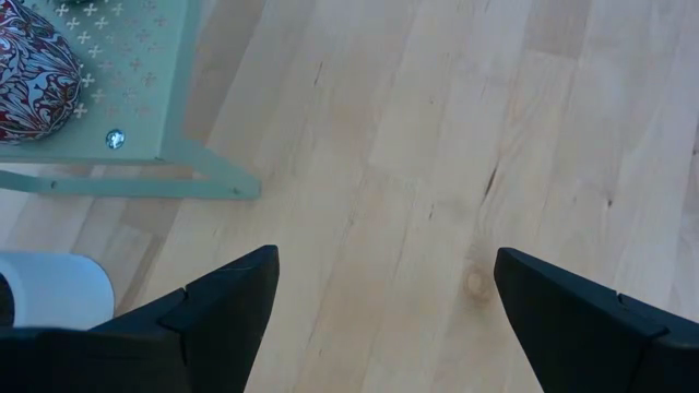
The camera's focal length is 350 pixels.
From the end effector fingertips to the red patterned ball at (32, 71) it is 158 millimeters.
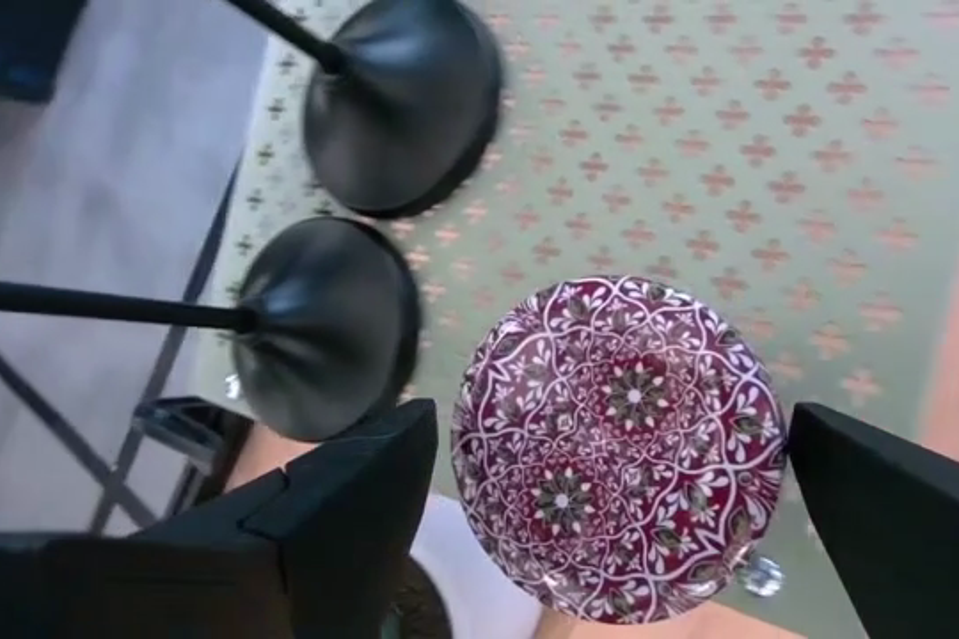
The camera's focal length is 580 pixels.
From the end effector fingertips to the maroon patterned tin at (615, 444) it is 4 millimeters.
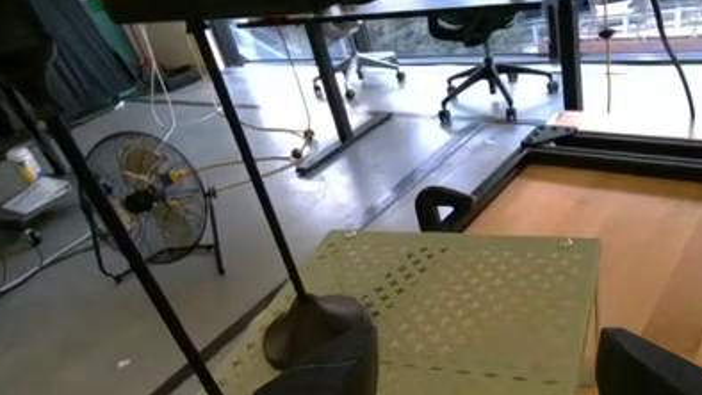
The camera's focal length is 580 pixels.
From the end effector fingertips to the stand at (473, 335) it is 238 millimeters.
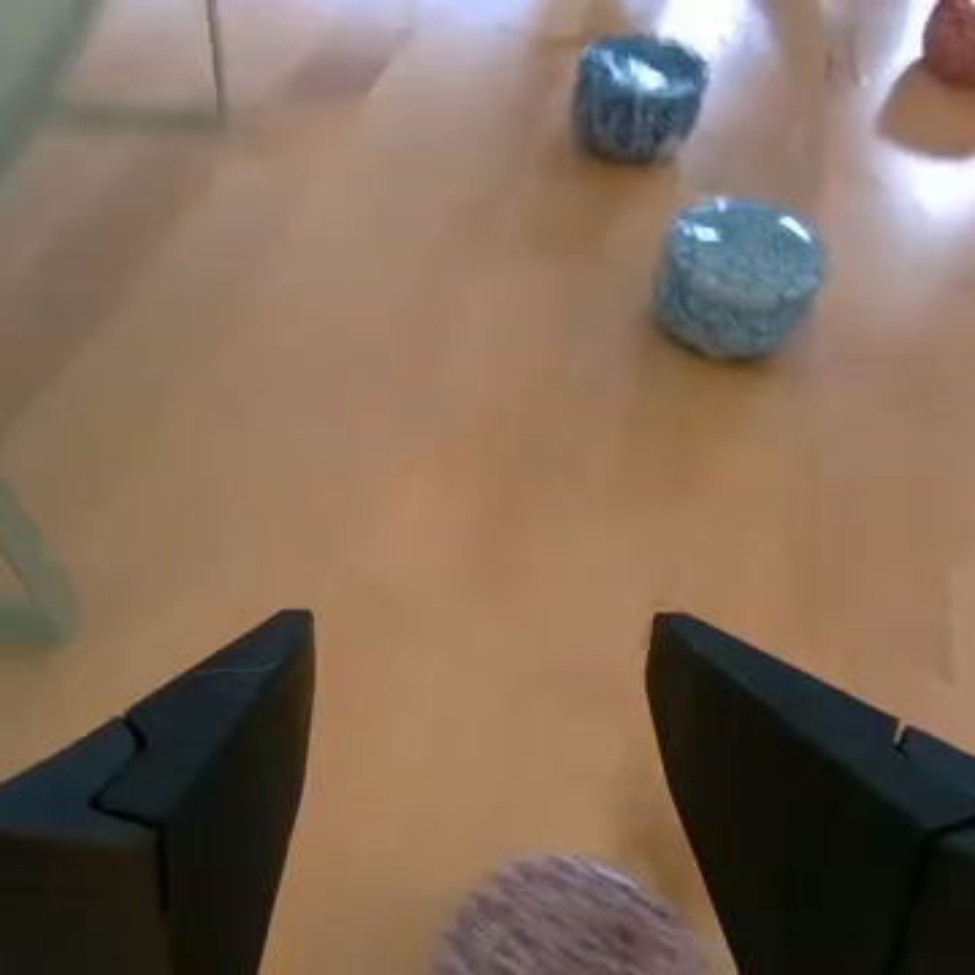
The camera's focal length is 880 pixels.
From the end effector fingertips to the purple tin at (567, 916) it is 136 millimeters.
